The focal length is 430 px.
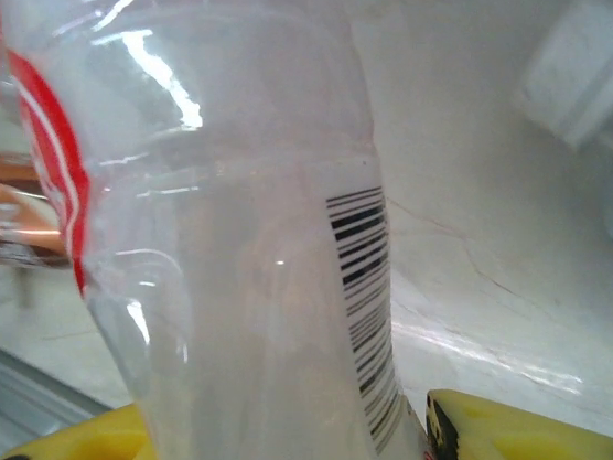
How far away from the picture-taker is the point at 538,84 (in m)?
0.142

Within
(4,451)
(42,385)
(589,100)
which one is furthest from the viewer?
(4,451)

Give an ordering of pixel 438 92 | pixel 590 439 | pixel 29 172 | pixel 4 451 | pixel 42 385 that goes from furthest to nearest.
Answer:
1. pixel 4 451
2. pixel 42 385
3. pixel 29 172
4. pixel 438 92
5. pixel 590 439

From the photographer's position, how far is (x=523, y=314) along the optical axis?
0.508 ft

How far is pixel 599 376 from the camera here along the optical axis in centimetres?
14.6

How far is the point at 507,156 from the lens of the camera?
5.88 inches

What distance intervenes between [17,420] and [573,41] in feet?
1.329

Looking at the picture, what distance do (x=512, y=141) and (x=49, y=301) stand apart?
0.939 feet

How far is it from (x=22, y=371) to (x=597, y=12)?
0.383 m

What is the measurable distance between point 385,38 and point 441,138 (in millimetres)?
43

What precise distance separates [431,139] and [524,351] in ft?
0.281

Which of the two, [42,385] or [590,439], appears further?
[42,385]

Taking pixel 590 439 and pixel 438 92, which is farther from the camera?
pixel 438 92

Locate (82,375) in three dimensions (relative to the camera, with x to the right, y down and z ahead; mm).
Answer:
(-147, 96, 281)

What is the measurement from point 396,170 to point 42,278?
243mm

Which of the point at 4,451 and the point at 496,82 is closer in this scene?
the point at 496,82

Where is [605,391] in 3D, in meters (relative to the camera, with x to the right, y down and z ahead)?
(0.105, 0.056, 0.146)

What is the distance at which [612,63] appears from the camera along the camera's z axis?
0.434 ft

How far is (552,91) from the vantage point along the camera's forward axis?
0.140 meters

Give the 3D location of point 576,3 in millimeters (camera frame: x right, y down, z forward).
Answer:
(84, -70, 134)

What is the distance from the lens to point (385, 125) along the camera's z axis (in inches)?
6.57

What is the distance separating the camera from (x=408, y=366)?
17.8 cm

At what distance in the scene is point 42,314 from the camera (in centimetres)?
29.0
